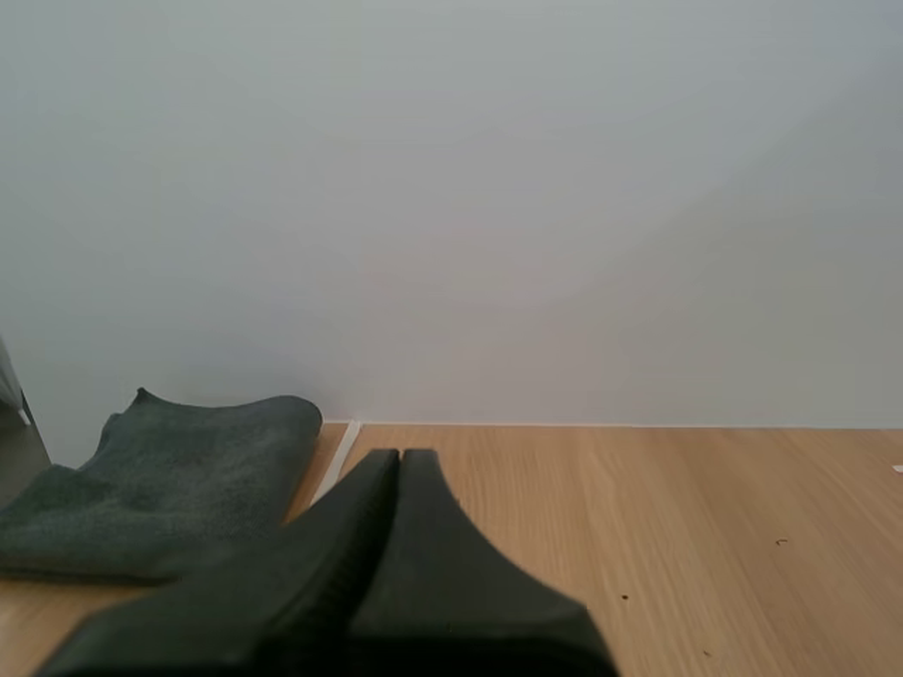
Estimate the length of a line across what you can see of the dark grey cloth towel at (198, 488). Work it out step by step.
Physical size ≈ 16.6 cm
Edges: (36, 480), (293, 493)
Size in the image = √((293 - 36)² + (493 - 480)²) = 257 px
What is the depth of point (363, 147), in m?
0.43
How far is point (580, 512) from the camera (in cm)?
38.6
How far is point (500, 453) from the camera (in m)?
0.46
